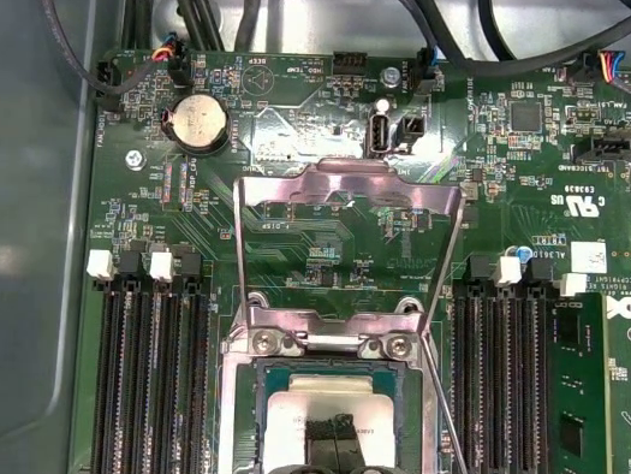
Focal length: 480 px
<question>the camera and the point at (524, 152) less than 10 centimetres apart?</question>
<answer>no</answer>
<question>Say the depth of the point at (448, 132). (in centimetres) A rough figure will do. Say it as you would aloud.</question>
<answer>eighteen centimetres</answer>
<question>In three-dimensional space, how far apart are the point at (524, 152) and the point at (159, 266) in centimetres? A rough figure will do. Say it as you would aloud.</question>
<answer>fourteen centimetres</answer>
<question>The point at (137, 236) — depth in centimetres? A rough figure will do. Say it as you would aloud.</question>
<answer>seventeen centimetres</answer>
